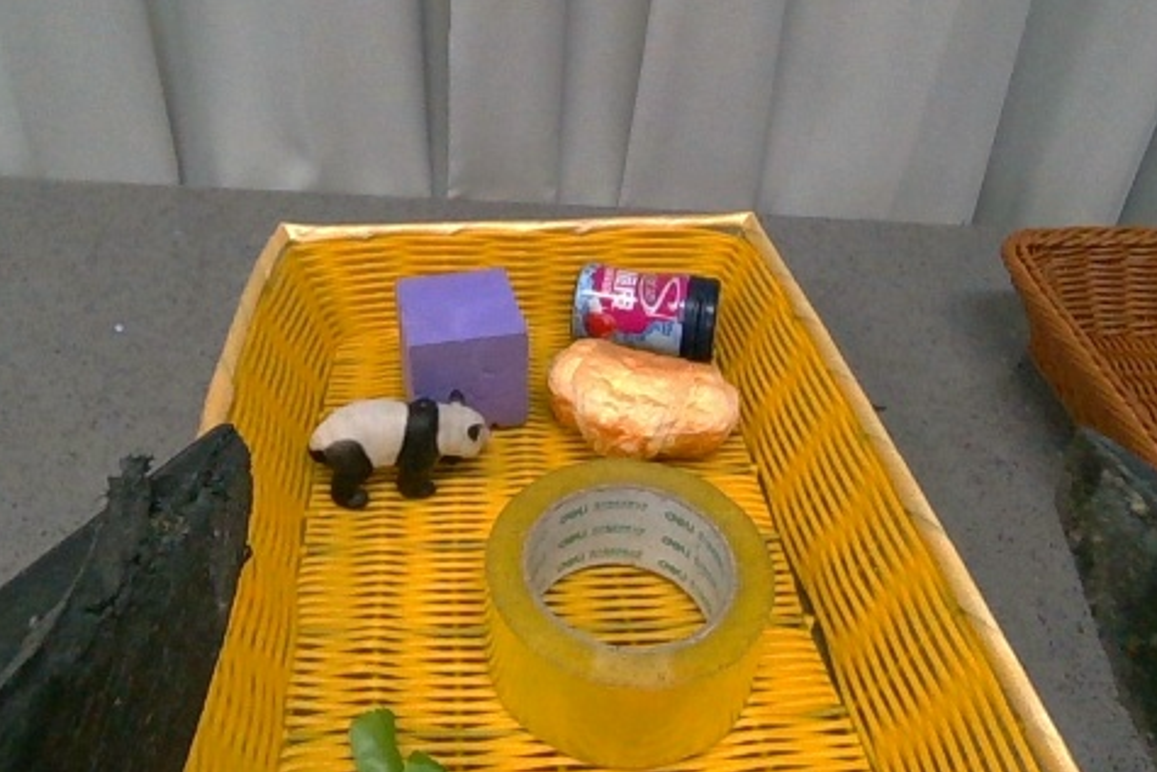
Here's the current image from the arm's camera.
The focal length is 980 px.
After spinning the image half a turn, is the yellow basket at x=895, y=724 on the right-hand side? no
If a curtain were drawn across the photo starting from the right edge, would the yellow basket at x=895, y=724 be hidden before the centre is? yes
